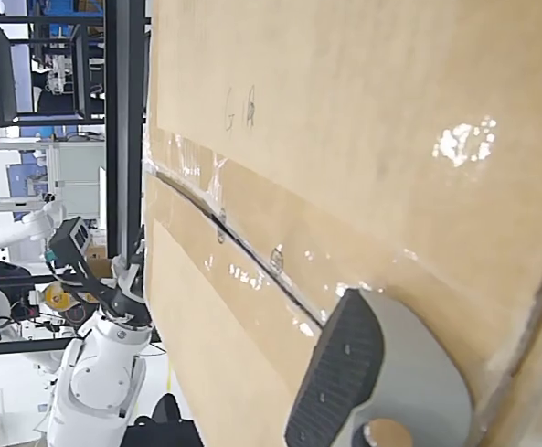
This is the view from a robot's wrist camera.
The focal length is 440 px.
Operator: If I drew a straight line from point (x=87, y=411) to point (x=100, y=384), how long would it be? In inches, please.
Robot: 2.0
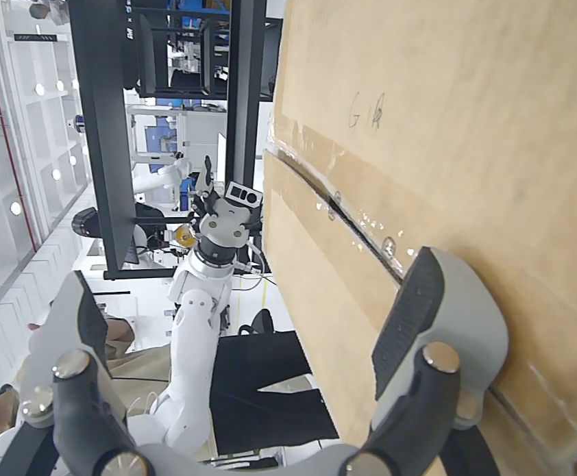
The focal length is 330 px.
Operator: If I drew a straight line from point (x=103, y=59) to point (x=443, y=166), how long would it be? In inches, please.
Robot: 31.5
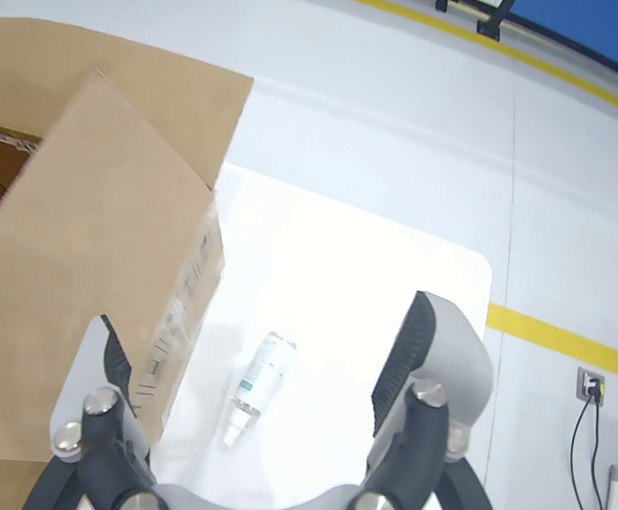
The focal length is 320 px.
Operator: If I drew a straight line from point (x=360, y=147) to point (x=147, y=41), how long would it be? In inches, please.
Robot: 44.1
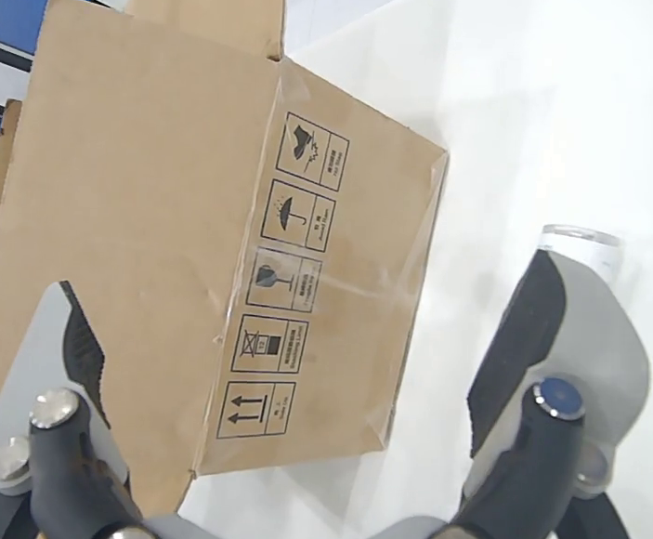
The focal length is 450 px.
Operator: If I drew a straight line from point (x=268, y=444) to point (x=255, y=424), how long would it be? In inches, please.
Robot: 0.8
